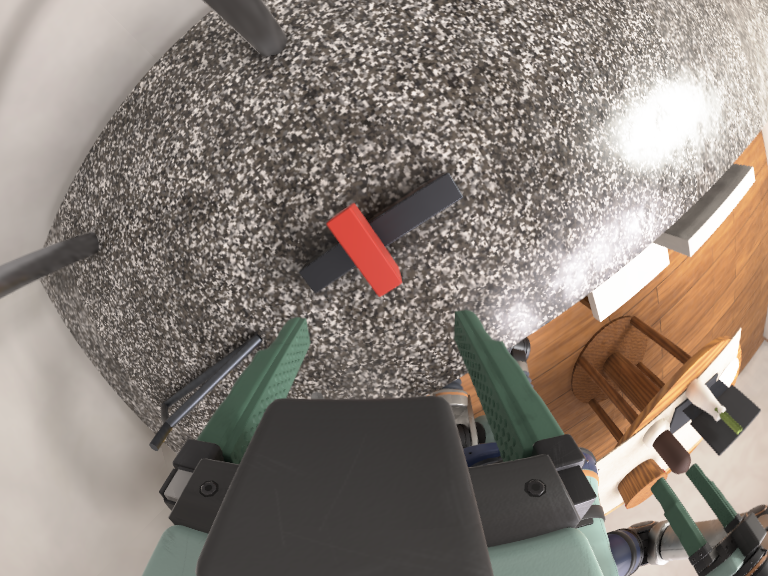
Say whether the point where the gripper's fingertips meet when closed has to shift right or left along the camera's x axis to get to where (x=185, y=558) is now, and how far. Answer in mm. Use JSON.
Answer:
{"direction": "left", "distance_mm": 33}

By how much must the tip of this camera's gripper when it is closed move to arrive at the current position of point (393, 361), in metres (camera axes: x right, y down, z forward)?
(0.016, 0.090, 0.295)

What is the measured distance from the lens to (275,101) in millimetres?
330

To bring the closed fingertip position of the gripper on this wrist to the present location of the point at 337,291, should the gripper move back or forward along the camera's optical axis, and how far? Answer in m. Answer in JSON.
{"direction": "forward", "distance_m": 0.254}

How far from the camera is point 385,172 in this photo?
1.207 feet

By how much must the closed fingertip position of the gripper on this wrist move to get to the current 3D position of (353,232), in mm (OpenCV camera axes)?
(-28, -77, 135)

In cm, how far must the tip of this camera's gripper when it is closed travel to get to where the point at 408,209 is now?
21.9

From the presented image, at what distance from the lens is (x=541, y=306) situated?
437mm

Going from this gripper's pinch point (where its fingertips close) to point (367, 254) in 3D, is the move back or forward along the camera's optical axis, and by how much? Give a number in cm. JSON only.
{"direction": "forward", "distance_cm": 14.3}

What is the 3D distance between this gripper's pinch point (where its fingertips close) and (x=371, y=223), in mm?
213

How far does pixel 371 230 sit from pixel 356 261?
0.155 ft

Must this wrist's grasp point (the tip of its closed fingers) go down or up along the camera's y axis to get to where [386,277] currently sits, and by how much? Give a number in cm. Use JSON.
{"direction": "up", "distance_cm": 3.3}

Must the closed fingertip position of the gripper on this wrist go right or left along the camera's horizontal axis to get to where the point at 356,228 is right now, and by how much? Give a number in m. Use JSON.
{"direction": "left", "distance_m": 0.025}

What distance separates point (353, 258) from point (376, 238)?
4.2 cm

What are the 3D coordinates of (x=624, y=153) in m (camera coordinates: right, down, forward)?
(0.381, -0.213, 0.351)

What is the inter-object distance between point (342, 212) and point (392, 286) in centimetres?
9.2

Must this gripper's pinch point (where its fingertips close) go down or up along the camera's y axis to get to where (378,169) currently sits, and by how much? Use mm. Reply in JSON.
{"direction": "up", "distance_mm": 170}

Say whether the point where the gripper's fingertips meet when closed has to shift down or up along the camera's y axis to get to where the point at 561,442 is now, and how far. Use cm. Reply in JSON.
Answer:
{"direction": "down", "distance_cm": 1.9}

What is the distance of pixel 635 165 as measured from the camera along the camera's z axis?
1.170 feet

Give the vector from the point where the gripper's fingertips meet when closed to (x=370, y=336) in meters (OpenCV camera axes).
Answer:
(-0.018, 0.049, 0.279)
